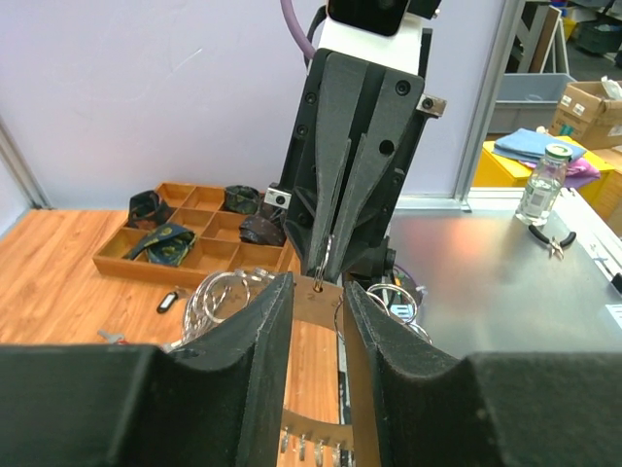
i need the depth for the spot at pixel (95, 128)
0.812m or so.

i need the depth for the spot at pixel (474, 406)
0.032m or so.

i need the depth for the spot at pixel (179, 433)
0.042m or so.

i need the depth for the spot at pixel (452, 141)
0.821m or so.

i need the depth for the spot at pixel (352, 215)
0.177m or so.

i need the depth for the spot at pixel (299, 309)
0.164m or so.

